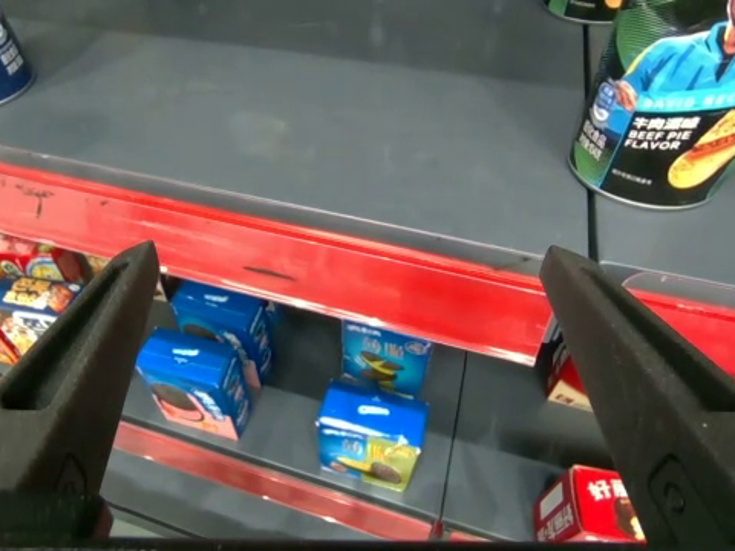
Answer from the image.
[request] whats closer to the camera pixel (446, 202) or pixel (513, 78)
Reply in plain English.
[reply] Of pixel (446, 202) and pixel (513, 78), the one in front from the camera's view is pixel (446, 202).
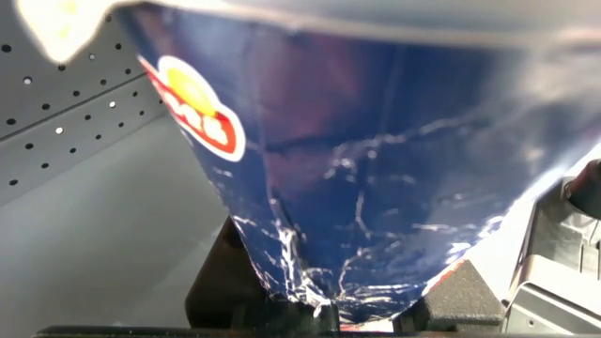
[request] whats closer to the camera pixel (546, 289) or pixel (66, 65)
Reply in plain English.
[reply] Of pixel (546, 289) and pixel (66, 65), the one in front from the camera's view is pixel (66, 65).
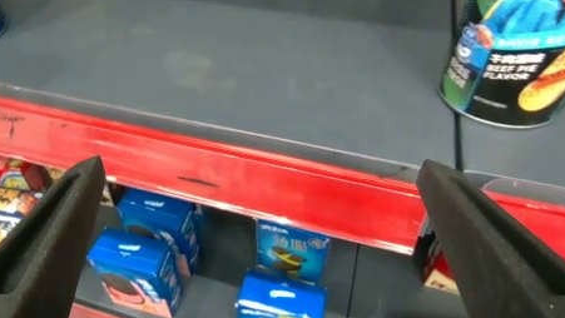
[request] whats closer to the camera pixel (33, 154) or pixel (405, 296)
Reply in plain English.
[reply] Of pixel (33, 154) and pixel (405, 296), the one in front from the camera's view is pixel (33, 154).
